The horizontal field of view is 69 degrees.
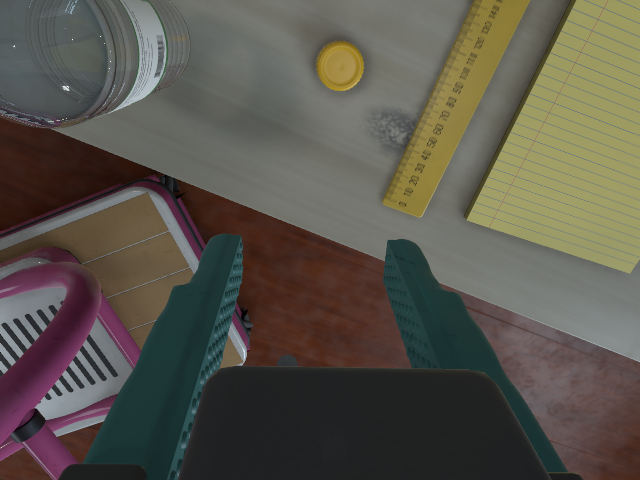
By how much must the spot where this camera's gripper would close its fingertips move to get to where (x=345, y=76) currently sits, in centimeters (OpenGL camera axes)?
(1.9, 11.4, -13.9)

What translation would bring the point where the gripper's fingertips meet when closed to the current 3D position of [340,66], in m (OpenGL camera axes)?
(0.015, 0.119, -0.136)

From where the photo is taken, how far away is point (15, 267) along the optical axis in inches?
35.90

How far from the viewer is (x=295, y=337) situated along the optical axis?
1.32 meters

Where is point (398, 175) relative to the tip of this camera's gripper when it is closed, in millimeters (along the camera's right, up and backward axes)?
(60, 54, -177)

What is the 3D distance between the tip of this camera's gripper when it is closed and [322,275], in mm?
1078

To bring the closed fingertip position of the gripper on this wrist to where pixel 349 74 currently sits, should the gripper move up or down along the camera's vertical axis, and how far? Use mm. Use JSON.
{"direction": "up", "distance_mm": 115}

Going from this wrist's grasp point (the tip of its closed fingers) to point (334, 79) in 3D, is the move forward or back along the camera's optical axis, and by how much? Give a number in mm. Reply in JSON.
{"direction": "forward", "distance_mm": 139}

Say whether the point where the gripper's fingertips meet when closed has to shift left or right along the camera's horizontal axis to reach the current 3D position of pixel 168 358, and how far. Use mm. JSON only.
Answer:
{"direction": "left", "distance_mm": 30}

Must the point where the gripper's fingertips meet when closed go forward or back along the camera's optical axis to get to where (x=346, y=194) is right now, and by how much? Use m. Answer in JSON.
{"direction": "forward", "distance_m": 0.185}

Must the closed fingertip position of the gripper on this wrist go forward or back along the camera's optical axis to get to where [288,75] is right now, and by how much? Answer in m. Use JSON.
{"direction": "forward", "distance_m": 0.149}

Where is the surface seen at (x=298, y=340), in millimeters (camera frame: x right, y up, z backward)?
(-61, -285, -1326)

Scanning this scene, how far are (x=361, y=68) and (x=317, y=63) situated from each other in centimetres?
2.9

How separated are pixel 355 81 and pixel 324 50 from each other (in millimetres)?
28

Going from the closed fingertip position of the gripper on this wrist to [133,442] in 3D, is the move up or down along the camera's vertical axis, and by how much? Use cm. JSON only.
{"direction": "down", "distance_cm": 2.7}

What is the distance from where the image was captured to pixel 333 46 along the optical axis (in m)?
0.30

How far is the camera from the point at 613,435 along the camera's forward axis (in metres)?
1.51

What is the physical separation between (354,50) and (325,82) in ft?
0.09

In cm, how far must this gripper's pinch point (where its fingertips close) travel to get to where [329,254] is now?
105.0

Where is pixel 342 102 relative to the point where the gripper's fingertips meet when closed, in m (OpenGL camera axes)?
(0.018, 0.102, -0.158)
